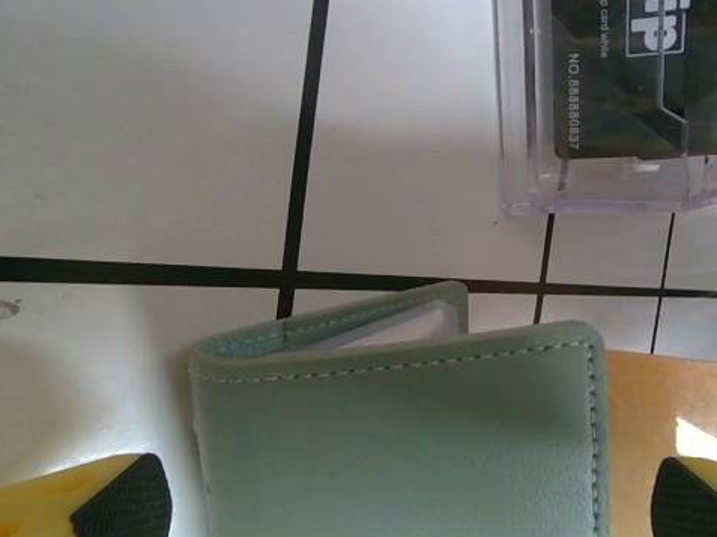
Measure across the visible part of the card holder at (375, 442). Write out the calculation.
Physical size ≈ 7.5 cm
Edge pixels: (200, 453), (608, 453)
Apparent size = 608 − 200 = 408 px
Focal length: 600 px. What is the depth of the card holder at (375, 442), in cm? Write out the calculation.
Distance = focal length × physical size / apparent size = 600 × 7.5 / 408 = 11.0 cm
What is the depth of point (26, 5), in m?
0.089
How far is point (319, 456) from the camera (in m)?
0.113
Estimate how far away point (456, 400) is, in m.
0.106
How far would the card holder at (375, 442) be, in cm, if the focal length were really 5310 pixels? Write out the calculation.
Distance = focal length × physical size / apparent size = 5310 × 7.5 / 408 = 97.6 cm
